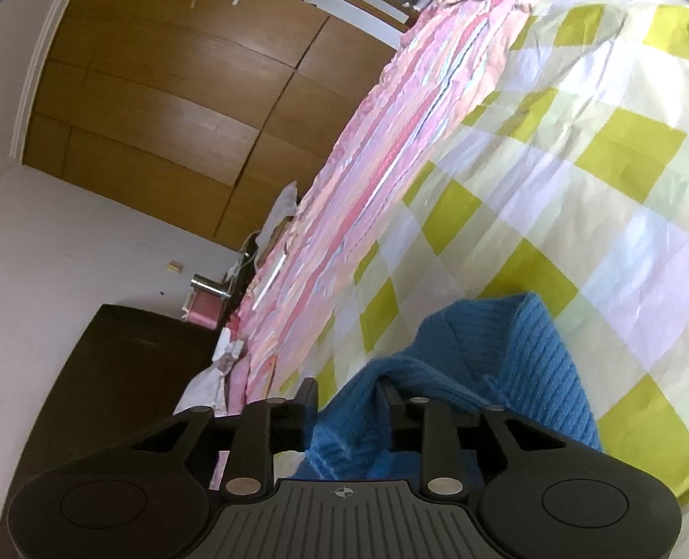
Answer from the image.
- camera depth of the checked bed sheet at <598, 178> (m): 0.15
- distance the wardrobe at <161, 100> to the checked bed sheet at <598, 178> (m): 2.33
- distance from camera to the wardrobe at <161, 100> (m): 1.74
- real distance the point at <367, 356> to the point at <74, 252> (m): 1.98
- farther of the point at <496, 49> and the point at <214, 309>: point at <214, 309>
